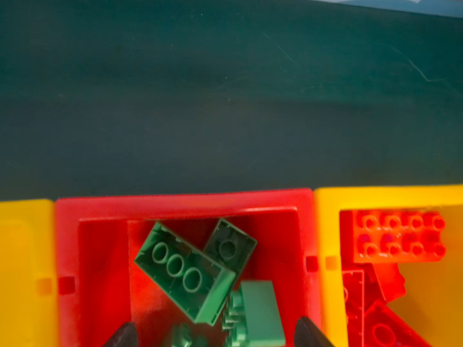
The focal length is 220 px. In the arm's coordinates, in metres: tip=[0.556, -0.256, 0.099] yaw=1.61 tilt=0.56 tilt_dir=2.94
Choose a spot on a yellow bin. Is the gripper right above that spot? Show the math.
Yellow bin: pixel (416, 197)
Spot straight below the gripper: (205, 287)
Error right in the image: about 0.111 m
Error up in the image: about 0.049 m
Image right, in the arm's axes = (cos(yaw), sin(yaw)) = (cos(1.61), sin(1.61)) = (-0.039, 0.999)
Image up, in the arm's axes = (-sin(yaw), cos(yaw)) = (-0.999, -0.039)
Move = error right * image right + error up * image up = 0.111 * (-0.039, 0.999) + 0.049 * (-0.999, -0.039) = (-0.053, 0.109) m
New position = tip + move = (0.556, -0.256) + (-0.053, 0.109) = (0.503, -0.147) m
Length of the move = sqrt((-0.053)^2 + 0.109^2) = 0.121 m
Lined up (within 0.02 m)? 0.121 >= 0.02, so no
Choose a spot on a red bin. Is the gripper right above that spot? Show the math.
Red bin: pixel (184, 201)
Spot straight below the gripper: (205, 287)
Error right in the image: about -0.013 m
Error up in the image: about 0.047 m
Image right, in the arm's axes = (cos(yaw), sin(yaw)) = (cos(1.61), sin(1.61)) = (-0.039, 0.999)
Image up, in the arm's axes = (-sin(yaw), cos(yaw)) = (-0.999, -0.039)
Move = error right * image right + error up * image up = -0.013 * (-0.039, 0.999) + 0.047 * (-0.999, -0.039) = (-0.046, -0.015) m
New position = tip + move = (0.556, -0.256) + (-0.046, -0.015) = (0.510, -0.271) m
Length of the move = sqrt((-0.046)^2 + (-0.015)^2) = 0.048 m
Lined up (within 0.02 m)? 0.048 >= 0.02, so no
